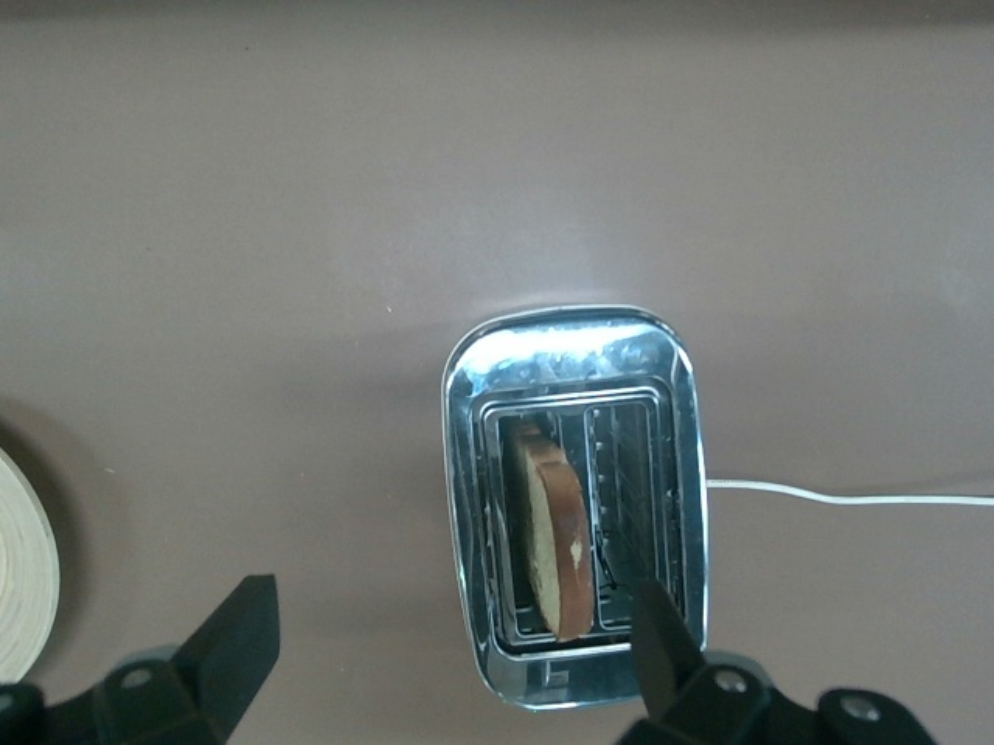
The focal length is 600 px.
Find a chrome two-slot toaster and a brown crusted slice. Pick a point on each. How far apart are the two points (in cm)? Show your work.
Chrome two-slot toaster: at (677, 466), depth ≈ 35.8 cm
Brown crusted slice: at (556, 536), depth ≈ 31.2 cm
Offset in the image plane ≈ 8.2 cm
Depth offset = 35.8 - 31.2 = 4.6 cm
Total distance = sqrt(offset in the image plane^2 + depth offset^2) = sqrt(8.2^2 + 4.6^2) = 9.4 cm
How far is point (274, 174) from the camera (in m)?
0.51
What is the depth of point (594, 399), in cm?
35.3
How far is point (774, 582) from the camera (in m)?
0.56
